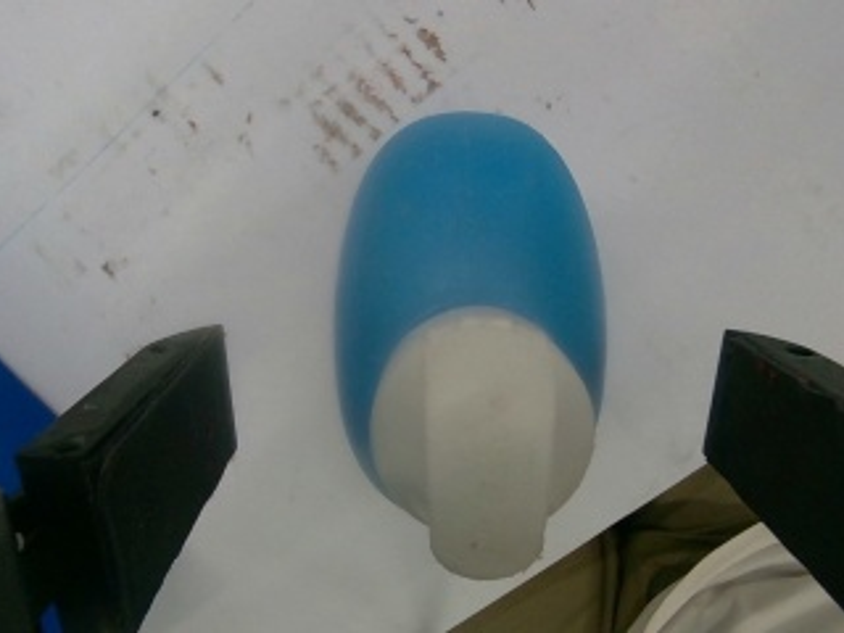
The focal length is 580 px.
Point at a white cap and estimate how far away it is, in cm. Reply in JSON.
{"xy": [483, 447], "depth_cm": 7.3}
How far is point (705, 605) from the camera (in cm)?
36.3
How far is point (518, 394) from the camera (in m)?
0.07
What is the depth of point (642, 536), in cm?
42.1
